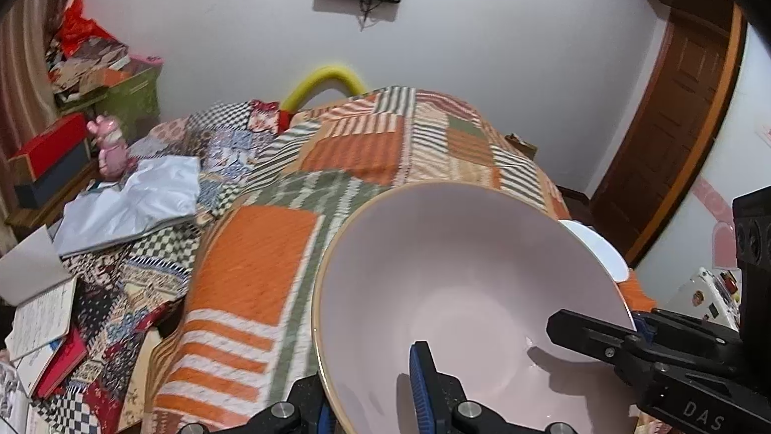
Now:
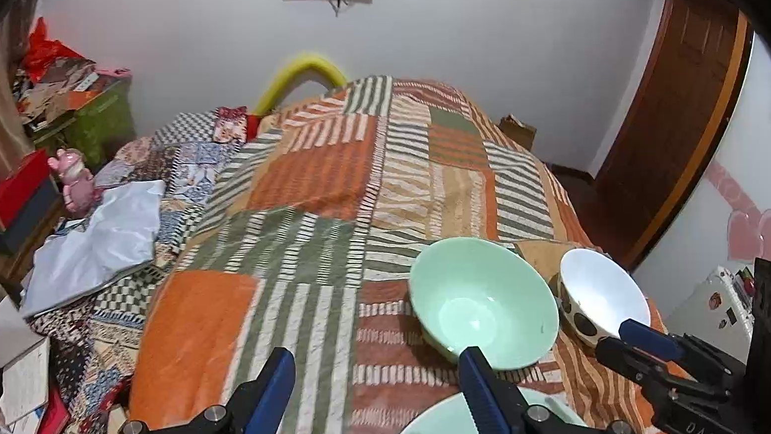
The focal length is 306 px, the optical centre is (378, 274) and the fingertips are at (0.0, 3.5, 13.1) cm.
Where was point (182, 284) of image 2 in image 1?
[247, 215]
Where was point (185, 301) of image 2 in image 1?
[251, 226]
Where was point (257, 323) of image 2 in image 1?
[321, 241]
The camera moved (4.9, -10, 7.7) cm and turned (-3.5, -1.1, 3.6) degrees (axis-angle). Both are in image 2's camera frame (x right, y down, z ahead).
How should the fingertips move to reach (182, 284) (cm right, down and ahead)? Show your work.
In image 1: (247, 215)
Lens distortion: too large to triangulate
Depth by eye ≈ 28.5 cm
Right of the camera ≈ -21.4 cm
Down from the camera ≈ 1.1 cm
Offset = (right, down, depth) − fingertips = (-21.4, 1.1, 28.5) − (0.0, 3.5, 13.1) = (-21.4, -2.4, 15.4) cm
Would closing now pinch that exact spot? no
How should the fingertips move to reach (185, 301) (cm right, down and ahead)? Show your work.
In image 1: (251, 226)
Lens distortion: too large to triangulate
Depth by eye ≈ 27.0 cm
Right of the camera ≈ -20.0 cm
Down from the camera ≈ 2.8 cm
Offset = (right, down, depth) − fingertips = (-20.0, 2.8, 27.0) − (0.0, 3.5, 13.1) = (-20.0, -0.7, 13.9) cm
Would closing now pinch that exact spot? no
